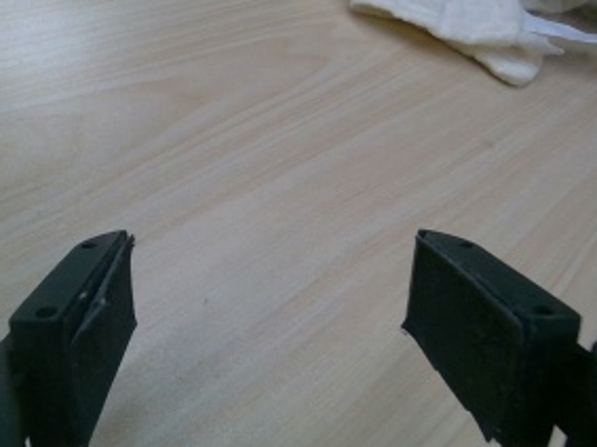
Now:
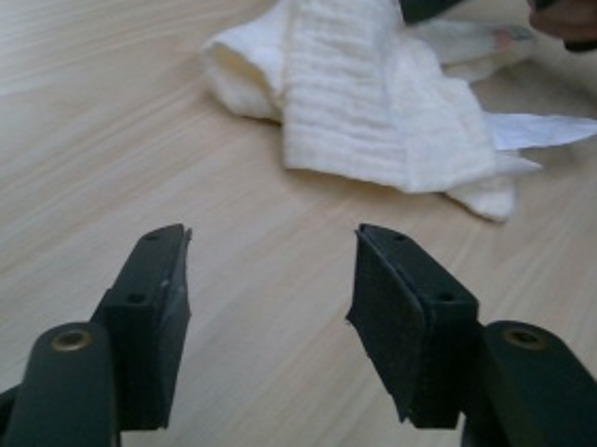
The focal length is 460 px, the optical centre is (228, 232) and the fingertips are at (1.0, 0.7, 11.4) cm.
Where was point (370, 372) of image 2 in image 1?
[440, 384]
